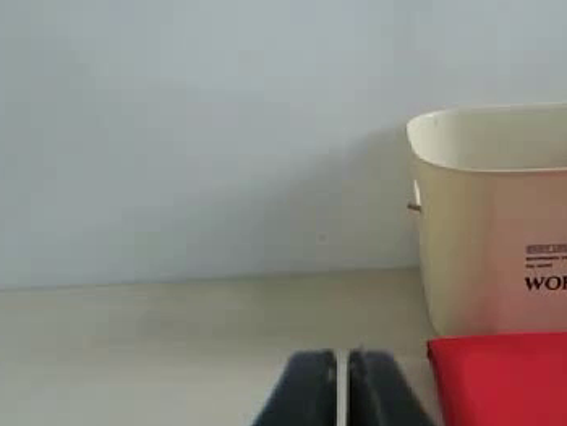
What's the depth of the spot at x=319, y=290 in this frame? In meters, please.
around 0.688 meters
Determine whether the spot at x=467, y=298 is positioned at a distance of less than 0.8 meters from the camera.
yes
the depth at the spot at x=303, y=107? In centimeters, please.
around 66.1 centimeters
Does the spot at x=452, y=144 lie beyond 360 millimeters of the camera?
yes
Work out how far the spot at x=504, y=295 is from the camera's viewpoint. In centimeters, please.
around 54.2 centimeters
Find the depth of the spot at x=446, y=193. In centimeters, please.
around 53.2 centimeters
